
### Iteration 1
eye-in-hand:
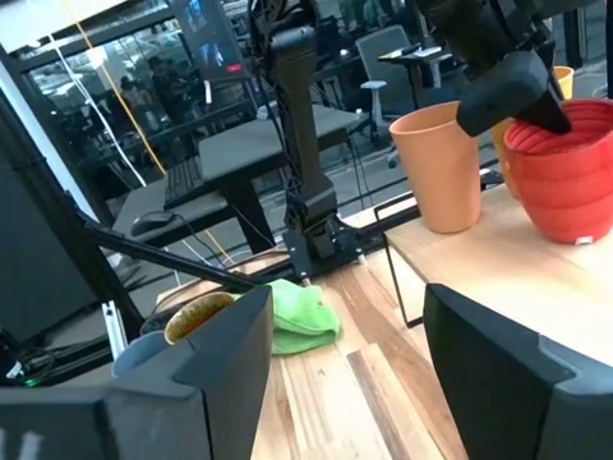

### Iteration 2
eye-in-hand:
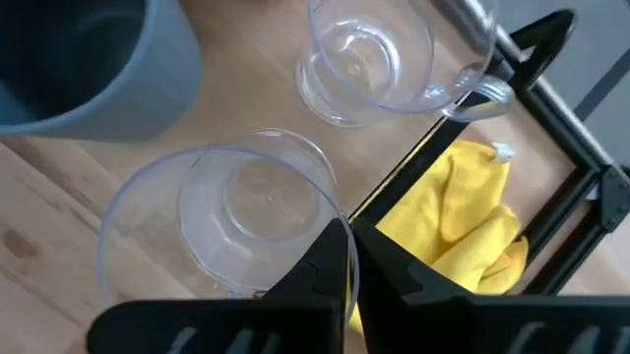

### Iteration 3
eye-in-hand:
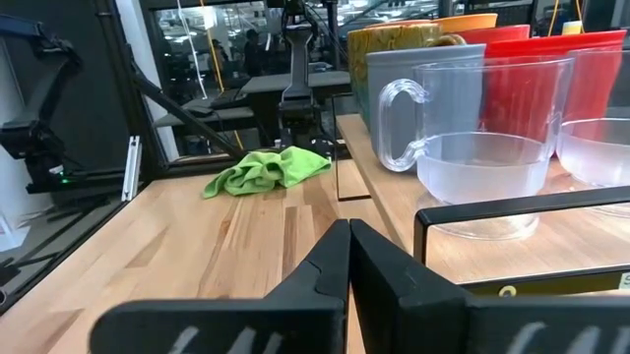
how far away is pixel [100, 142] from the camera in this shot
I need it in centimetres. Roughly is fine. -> Roughly 280 cm.
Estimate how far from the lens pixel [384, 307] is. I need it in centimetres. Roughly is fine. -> Roughly 7 cm.
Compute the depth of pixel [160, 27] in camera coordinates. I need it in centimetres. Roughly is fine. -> Roughly 343 cm.
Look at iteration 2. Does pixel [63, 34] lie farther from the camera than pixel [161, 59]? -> Yes.
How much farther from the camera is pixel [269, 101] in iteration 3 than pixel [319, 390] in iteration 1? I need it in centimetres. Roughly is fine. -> 71 cm.
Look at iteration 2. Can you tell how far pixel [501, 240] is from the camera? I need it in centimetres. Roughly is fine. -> Roughly 35 cm.
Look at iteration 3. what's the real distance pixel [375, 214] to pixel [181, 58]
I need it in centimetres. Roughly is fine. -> Roughly 365 cm.
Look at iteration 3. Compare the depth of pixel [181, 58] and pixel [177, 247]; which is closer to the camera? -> Pixel [177, 247].
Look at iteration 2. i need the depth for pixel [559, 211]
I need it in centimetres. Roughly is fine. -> Roughly 39 cm.
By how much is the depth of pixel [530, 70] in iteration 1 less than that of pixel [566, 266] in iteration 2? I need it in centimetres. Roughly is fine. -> 9 cm.
